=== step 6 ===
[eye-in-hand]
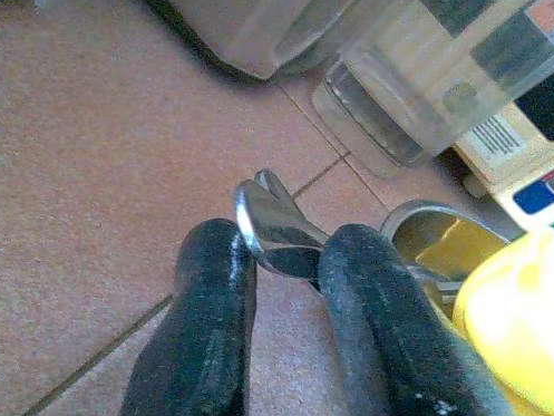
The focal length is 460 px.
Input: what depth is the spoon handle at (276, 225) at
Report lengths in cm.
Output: 9.8
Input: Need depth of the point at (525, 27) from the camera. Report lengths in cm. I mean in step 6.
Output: 22.7
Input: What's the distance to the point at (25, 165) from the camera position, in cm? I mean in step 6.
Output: 12.8
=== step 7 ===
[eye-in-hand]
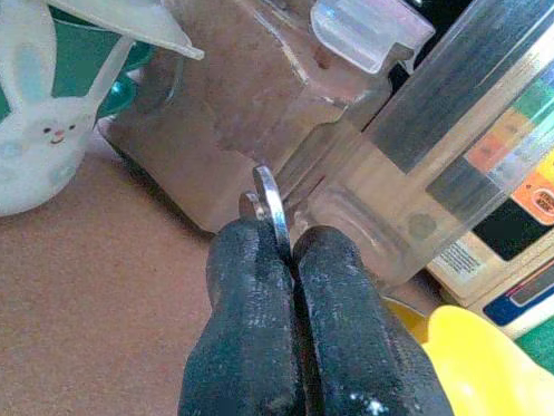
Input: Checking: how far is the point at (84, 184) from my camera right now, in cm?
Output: 22.3
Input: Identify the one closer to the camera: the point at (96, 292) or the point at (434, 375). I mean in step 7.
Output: point at (434, 375)
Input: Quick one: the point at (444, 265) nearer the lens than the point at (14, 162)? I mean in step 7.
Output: No.
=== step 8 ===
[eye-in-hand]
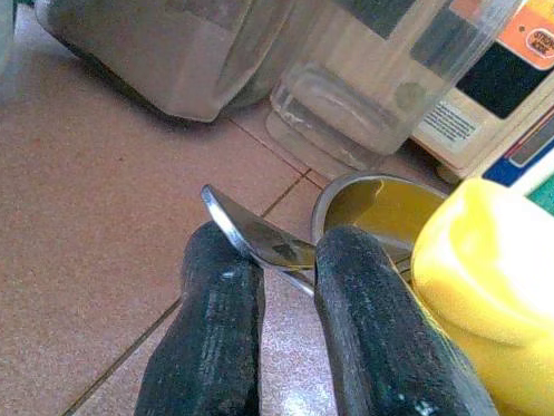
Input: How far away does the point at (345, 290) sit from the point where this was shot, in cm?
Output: 7.4
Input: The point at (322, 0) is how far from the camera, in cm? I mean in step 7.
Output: 17.9
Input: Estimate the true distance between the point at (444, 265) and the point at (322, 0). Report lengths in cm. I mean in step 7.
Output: 21.0
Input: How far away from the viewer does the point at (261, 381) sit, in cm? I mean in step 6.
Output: 13.7
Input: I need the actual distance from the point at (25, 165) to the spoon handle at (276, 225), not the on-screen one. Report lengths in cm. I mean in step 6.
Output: 8.0
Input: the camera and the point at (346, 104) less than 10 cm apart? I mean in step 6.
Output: No.
